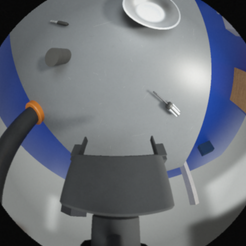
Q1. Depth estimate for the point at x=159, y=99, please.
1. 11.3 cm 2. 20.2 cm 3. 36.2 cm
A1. 2. 20.2 cm

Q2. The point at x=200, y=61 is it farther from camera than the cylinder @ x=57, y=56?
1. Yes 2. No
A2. 1. Yes

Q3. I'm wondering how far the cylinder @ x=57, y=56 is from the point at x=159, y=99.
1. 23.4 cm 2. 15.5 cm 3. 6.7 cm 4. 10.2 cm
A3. 1. 23.4 cm

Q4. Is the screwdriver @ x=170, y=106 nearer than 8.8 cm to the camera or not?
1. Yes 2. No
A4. 2. No

